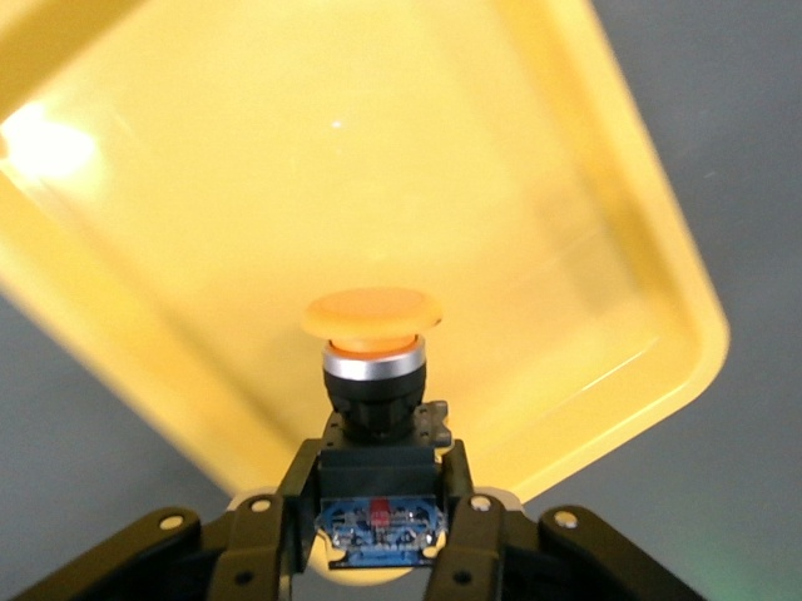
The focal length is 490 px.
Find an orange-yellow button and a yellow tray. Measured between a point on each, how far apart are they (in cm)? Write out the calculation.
Orange-yellow button: at (364, 319), depth: about 14.0 cm
Yellow tray: at (218, 163), depth: about 22.5 cm
Gap across the image: about 10.2 cm
Depth gap = 22.5 - 14.0 = 8.5 cm
Distance = sqrt(gap across the image^2 + depth gap^2) = sqrt(10.2^2 + 8.5^2) = 13.3 cm
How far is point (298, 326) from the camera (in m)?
0.258
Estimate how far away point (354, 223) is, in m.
0.241
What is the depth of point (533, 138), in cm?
23.6
